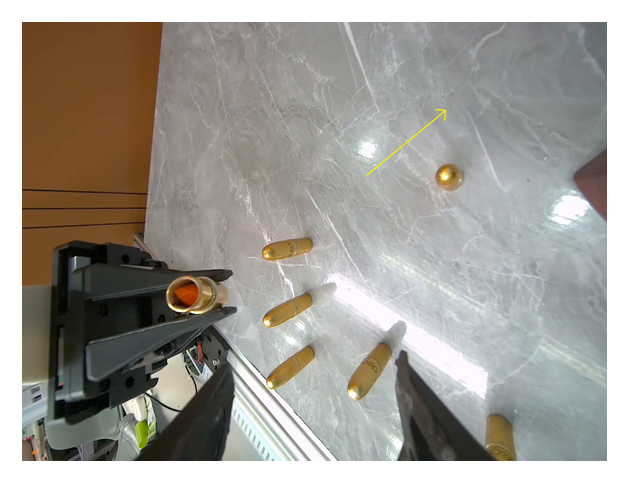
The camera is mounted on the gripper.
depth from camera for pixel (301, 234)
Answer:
316 millimetres
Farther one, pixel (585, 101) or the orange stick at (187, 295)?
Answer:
pixel (585, 101)
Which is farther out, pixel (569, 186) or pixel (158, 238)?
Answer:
pixel (158, 238)
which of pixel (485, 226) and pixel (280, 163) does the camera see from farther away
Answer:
pixel (280, 163)
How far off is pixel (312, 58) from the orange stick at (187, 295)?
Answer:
280 millimetres
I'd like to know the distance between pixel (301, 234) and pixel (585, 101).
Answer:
264 millimetres
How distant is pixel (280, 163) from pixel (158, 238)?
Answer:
393 millimetres
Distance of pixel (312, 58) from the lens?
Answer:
282 millimetres
